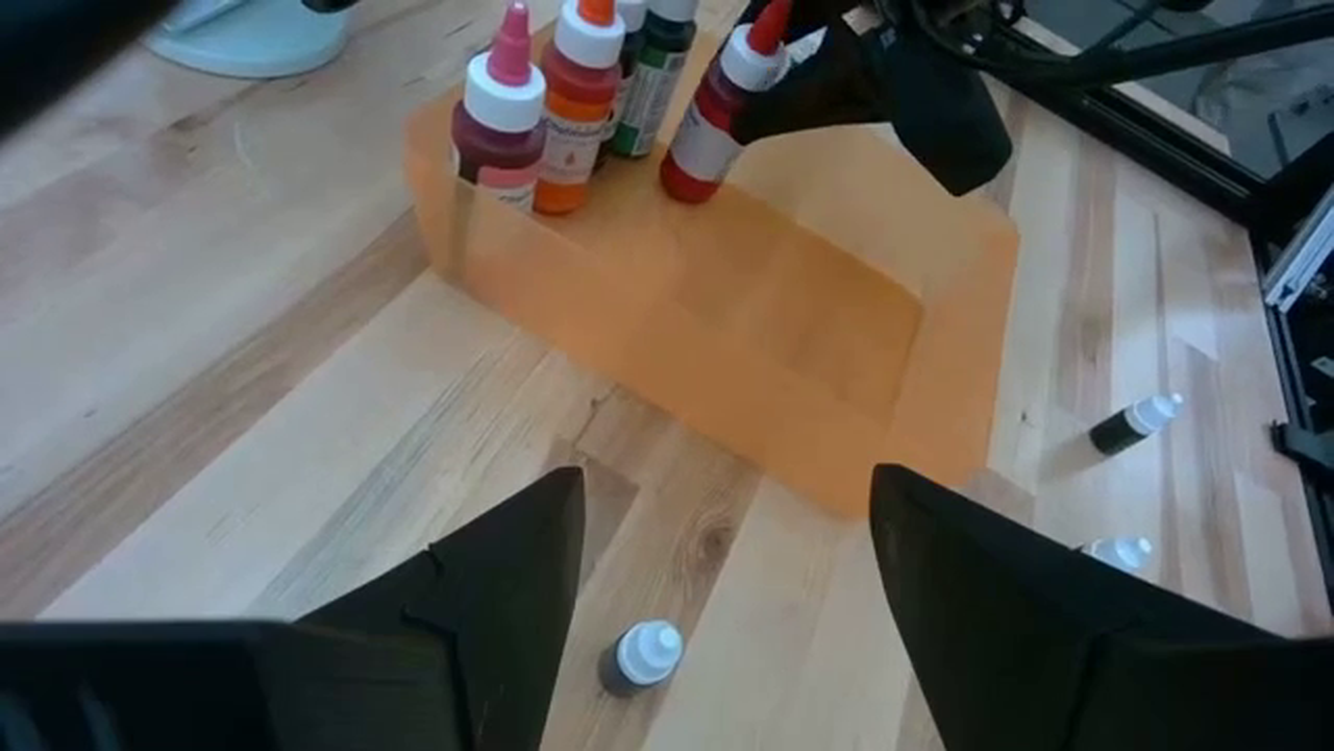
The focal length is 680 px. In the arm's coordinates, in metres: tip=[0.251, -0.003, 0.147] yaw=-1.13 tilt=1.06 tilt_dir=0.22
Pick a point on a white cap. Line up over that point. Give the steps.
White cap: pixel (651, 647)
Where the gripper would land: (538, 709)
Gap right in the image: about 0.025 m
Gap up in the image: about 0.010 m
Image right, in the arm's axes = (cos(yaw), sin(yaw)) = (cos(-1.13), sin(-1.13)) = (0.427, -0.904)
Image up, in the arm's axes = (-sin(yaw), cos(yaw)) = (0.904, 0.427)
Move = gap right * image right + gap up * image up = 0.025 * (0.427, -0.904) + 0.010 * (0.904, 0.427) = (0.020, -0.018) m
New position = tip + move = (0.251, -0.003) + (0.020, -0.018) = (0.271, -0.021) m
Distance to move = sqrt(0.020^2 + (-0.018)^2) = 0.027 m
Lined up before moving (within 0.02 m)? 0.027 >= 0.02, so no
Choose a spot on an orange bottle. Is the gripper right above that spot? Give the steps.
Orange bottle: pixel (580, 55)
Where the gripper would land: (538, 709)
Gap right in the image: about -0.032 m, ignoring height (the point only appears right of the landing spot because of the viewpoint)
Gap up in the image: about 0.216 m
Image right, in the arm's axes = (cos(yaw), sin(yaw)) = (cos(-1.13), sin(-1.13)) = (0.427, -0.904)
Image up, in the arm's axes = (-sin(yaw), cos(yaw)) = (0.904, 0.427)
Move = gap right * image right + gap up * image up = -0.032 * (0.427, -0.904) + 0.216 * (0.904, 0.427) = (0.182, 0.121) m
New position = tip + move = (0.251, -0.003) + (0.182, 0.121) = (0.433, 0.118) m
Distance to move = sqrt(0.182^2 + 0.121^2) = 0.219 m
Lined up (within 0.02 m)? 0.219 >= 0.02, so no
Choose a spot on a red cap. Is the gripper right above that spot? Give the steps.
Red cap: pixel (766, 49)
Where the gripper would land: (538, 709)
Gap right in the image: about 0.047 m
Gap up in the image: about 0.253 m
Image right, in the arm's axes = (cos(yaw), sin(yaw)) = (cos(-1.13), sin(-1.13)) = (0.427, -0.904)
Image up, in the arm's axes = (-sin(yaw), cos(yaw)) = (0.904, 0.427)
Move = gap right * image right + gap up * image up = 0.047 * (0.427, -0.904) + 0.253 * (0.904, 0.427) = (0.249, 0.066) m
New position = tip + move = (0.251, -0.003) + (0.249, 0.066) = (0.500, 0.063) m
Distance to move = sqrt(0.249^2 + 0.066^2) = 0.258 m
Lined up (within 0.02 m)? 0.258 >= 0.02, so no
